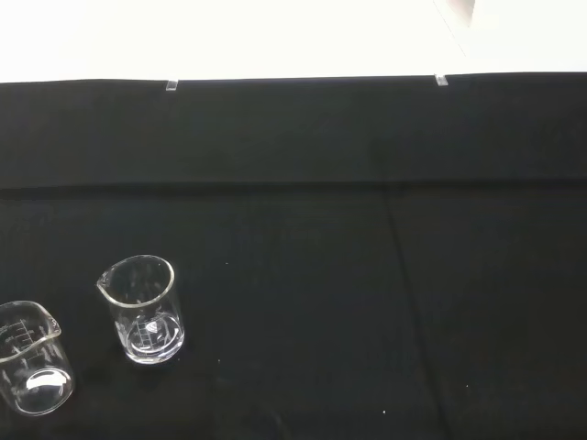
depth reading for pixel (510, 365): 59 centimeters
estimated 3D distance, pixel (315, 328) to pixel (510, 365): 21 centimeters
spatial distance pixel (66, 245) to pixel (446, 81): 73 centimeters
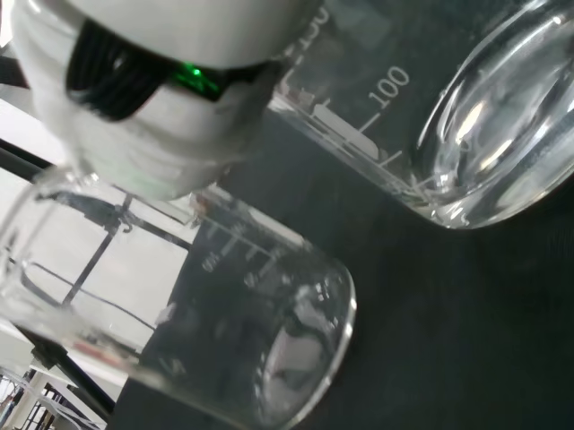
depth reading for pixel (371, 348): 15 centimeters
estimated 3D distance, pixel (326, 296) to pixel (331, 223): 6 centimeters
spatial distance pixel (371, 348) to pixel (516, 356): 5 centimeters
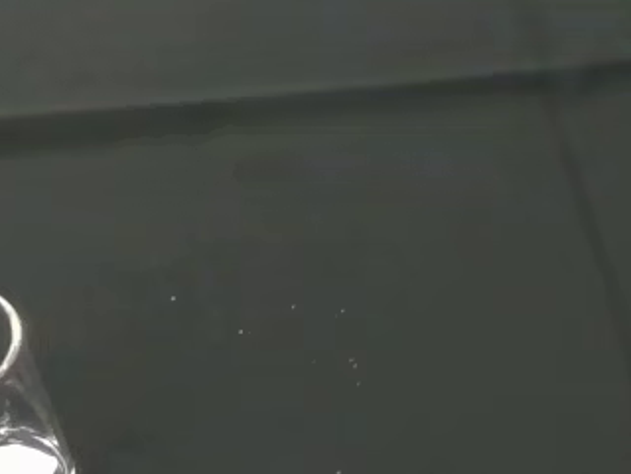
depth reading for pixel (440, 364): 56 centimeters
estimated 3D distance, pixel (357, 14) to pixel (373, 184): 17 centimeters
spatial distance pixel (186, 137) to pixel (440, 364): 23 centimeters
